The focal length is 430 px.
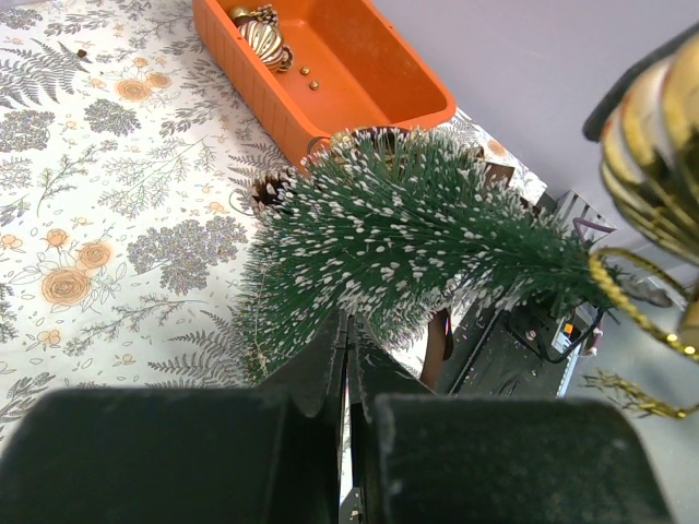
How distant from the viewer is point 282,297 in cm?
15.5

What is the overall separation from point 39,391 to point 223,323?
16.4 cm

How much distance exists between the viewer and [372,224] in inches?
4.79

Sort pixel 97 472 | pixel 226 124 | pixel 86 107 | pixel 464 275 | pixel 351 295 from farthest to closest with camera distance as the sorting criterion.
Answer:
pixel 226 124 → pixel 86 107 → pixel 351 295 → pixel 464 275 → pixel 97 472

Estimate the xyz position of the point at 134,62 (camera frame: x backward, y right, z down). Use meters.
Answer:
(-0.575, -0.295, -0.277)

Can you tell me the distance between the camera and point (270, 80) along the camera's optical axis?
1.642 feet

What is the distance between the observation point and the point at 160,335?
0.414 metres

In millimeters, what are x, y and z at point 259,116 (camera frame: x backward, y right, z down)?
(-585, -126, -206)

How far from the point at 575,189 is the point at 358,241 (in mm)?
857

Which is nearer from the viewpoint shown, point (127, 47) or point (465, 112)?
point (127, 47)

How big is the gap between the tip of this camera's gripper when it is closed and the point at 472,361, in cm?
44.3

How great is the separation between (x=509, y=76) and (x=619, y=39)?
177 mm

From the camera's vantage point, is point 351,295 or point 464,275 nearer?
point 464,275

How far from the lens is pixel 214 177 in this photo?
53.3cm

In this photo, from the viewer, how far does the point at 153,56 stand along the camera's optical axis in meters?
0.594

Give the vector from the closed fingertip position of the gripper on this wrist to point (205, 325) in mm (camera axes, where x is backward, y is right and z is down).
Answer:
(-288, -147, 42)

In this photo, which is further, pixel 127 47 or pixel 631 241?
pixel 127 47

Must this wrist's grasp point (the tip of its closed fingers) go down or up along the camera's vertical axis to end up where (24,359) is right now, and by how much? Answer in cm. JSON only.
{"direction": "down", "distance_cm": 6.1}

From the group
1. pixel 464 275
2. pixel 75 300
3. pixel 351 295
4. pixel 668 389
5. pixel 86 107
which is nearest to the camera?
pixel 464 275

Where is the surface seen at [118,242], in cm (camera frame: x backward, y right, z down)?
(-44.4, -24.4, -2.4)

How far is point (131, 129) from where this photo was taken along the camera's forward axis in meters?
0.519

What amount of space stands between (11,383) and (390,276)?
38.5 centimetres

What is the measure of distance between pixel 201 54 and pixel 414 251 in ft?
2.151

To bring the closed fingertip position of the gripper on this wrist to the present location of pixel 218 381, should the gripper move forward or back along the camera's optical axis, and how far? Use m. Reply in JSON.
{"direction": "forward", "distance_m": 0.266}

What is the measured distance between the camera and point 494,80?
0.801 metres

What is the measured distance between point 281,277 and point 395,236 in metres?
0.056

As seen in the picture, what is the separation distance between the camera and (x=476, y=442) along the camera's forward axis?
38 millimetres
